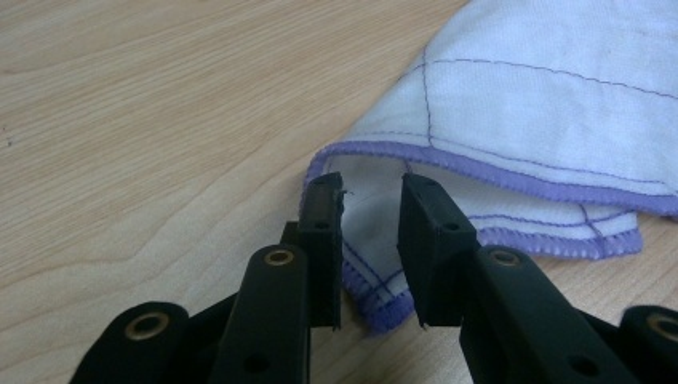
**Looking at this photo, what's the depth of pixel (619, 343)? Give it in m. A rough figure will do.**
0.06 m

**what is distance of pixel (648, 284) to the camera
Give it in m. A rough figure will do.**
0.11 m

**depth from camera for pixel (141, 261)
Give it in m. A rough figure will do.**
0.12 m

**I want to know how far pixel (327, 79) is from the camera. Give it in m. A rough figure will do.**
0.15 m

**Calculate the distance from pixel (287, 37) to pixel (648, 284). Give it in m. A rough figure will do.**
0.16 m

